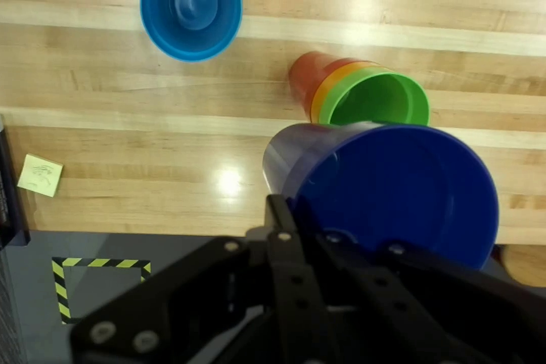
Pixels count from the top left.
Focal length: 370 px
Would a 10 centimetres slot accommodate the sticky note at pixel (41, 174) widthwise? Yes or no?
yes

What's the range from the camera to the cup at pixel (389, 182)? Give it in centimeters. A rough figure will do.
Roughly 21 centimetres.

Distance of the sticky note at pixel (41, 174) from the lens? Give it in centimeters. A rough figure will do.
53 centimetres.

